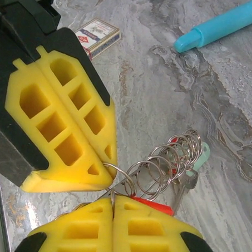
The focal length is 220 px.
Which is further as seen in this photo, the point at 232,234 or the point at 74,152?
the point at 232,234

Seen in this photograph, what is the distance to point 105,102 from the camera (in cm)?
10.3

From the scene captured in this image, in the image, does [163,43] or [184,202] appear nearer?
[184,202]

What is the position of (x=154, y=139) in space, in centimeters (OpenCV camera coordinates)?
(3.4, 1.6, 26.6)

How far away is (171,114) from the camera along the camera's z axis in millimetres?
284

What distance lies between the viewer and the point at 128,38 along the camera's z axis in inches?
14.55

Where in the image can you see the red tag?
(154, 205)

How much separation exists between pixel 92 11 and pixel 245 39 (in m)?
0.28

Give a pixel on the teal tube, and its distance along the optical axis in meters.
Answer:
(232, 18), 0.333 meters

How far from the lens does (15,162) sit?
0.07m

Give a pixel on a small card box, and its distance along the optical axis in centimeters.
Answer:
[97,34], 34.9 centimeters

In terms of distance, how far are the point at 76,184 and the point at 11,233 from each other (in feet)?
0.61

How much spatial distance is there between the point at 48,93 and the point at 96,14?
391 mm

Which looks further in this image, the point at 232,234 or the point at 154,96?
the point at 154,96

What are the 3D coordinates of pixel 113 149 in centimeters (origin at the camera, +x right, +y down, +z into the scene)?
(-0.6, 1.1, 10.3)

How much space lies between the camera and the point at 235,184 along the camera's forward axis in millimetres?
234

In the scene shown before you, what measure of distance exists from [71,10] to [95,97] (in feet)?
1.33

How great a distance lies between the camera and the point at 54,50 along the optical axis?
86 millimetres

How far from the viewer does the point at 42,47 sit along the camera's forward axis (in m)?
0.08

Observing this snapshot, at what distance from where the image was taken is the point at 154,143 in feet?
0.86
